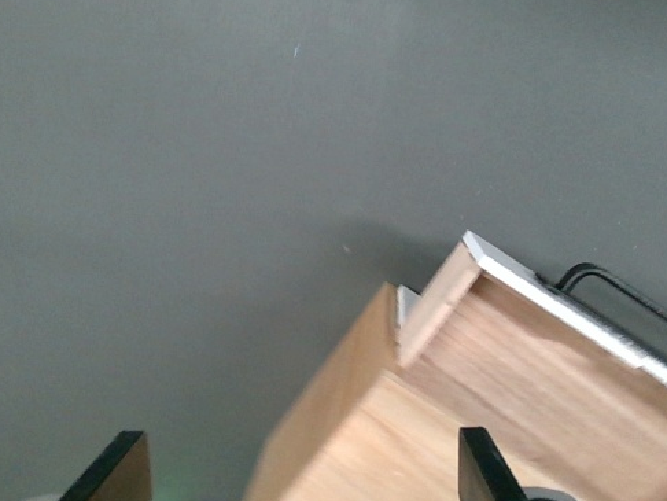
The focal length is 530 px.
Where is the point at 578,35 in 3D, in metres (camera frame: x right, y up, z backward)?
(0.227, 0.199, -0.490)

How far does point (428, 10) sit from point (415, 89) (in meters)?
0.07

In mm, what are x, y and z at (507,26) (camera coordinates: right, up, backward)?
(162, 208, -495)

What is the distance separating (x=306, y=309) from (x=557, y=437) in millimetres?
282

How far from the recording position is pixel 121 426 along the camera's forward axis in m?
0.67

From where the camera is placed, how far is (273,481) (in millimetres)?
492

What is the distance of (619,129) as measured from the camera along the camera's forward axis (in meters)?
0.51

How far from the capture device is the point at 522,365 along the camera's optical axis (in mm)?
450

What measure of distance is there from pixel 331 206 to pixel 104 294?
0.29 m

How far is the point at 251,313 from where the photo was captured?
23.74 inches

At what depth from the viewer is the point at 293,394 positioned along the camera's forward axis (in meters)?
0.62

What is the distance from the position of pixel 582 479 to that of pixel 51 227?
60.6 centimetres

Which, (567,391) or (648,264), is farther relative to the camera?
(648,264)

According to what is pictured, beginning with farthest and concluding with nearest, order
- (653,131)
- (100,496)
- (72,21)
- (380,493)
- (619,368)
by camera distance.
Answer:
1. (72,21)
2. (653,131)
3. (619,368)
4. (380,493)
5. (100,496)

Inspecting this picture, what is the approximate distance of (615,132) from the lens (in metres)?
0.51

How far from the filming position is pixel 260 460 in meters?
0.66

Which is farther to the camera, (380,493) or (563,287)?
(563,287)

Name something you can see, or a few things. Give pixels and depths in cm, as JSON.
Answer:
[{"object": "drawer", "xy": [583, 395], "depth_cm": 45.1}, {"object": "box", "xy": [350, 475], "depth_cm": 39.9}]
